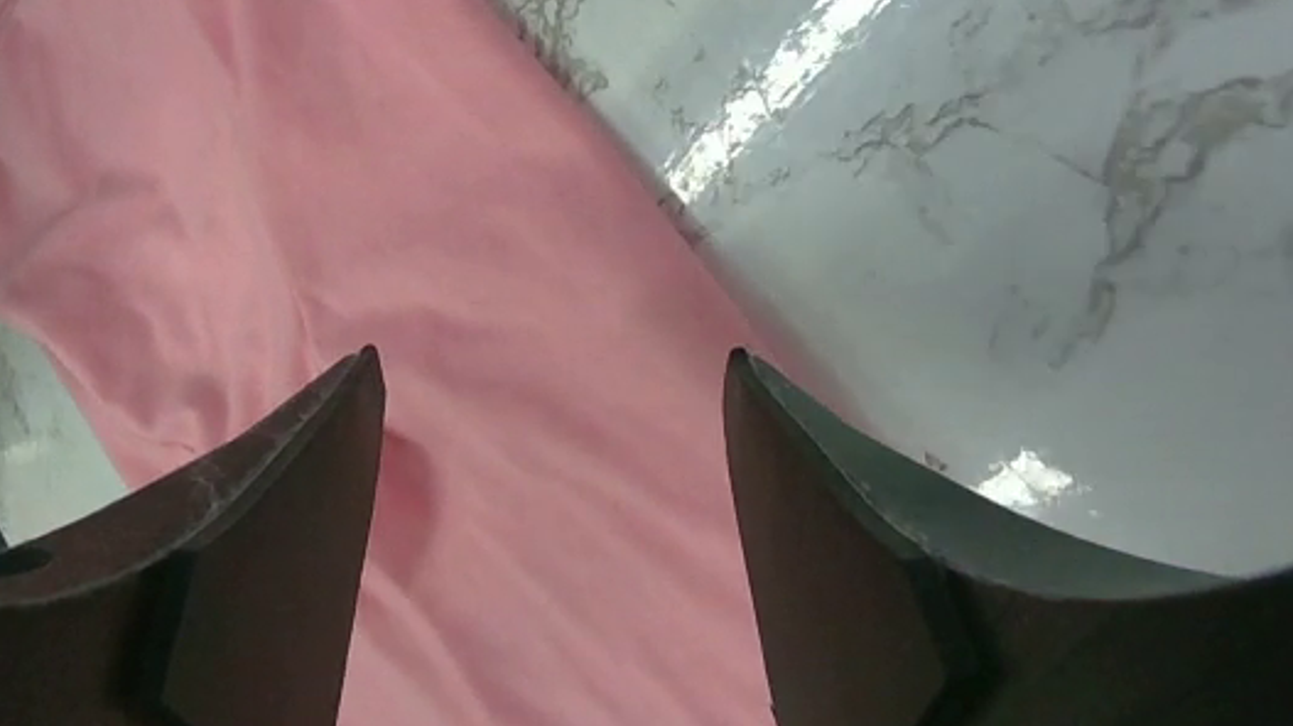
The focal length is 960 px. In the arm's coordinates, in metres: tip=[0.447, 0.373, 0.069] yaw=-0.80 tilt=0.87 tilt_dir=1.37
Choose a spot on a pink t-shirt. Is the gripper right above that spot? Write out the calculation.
Pink t-shirt: at (236, 145)
Spot straight below the gripper: (679, 319)
Offset right in the picture ≈ -0.127 m
Offset up in the picture ≈ 0.029 m
Picture right, in the arm's axes = (cos(yaw), sin(yaw)) = (cos(-0.80), sin(-0.80)) = (0.697, -0.717)
Picture up, in the arm's axes = (-sin(yaw), cos(yaw)) = (0.717, 0.697)
Move = offset right * picture right + offset up * picture up = -0.127 * (0.697, -0.717) + 0.029 * (0.717, 0.697) = (-0.068, 0.111) m
New position = tip + move = (0.447, 0.373) + (-0.068, 0.111) = (0.379, 0.484) m
Distance to move = sqrt((-0.068)^2 + 0.111^2) = 0.130 m
Lined up (within 0.02 m)? 0.130 >= 0.02, so no
